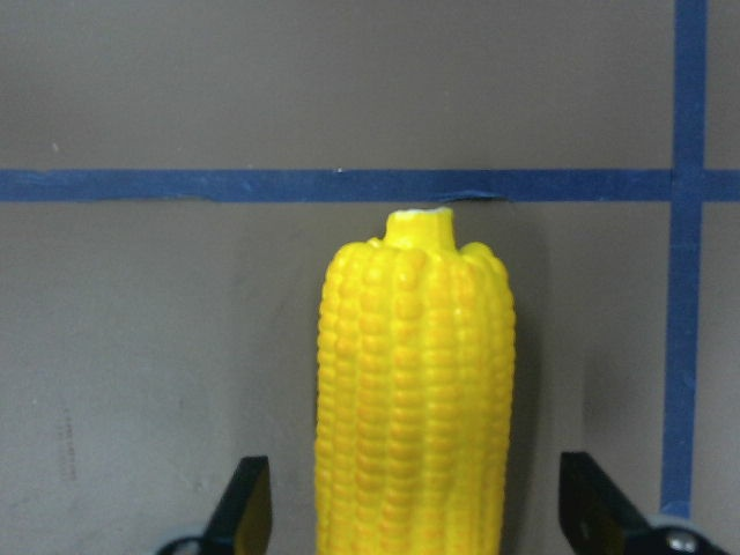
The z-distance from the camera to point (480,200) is 0.16 meters.
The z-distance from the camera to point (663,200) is 0.16 meters.
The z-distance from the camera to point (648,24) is 0.16 meters.
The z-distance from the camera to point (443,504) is 0.13 meters.
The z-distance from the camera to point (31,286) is 0.16 meters.
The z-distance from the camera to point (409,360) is 0.12 meters.
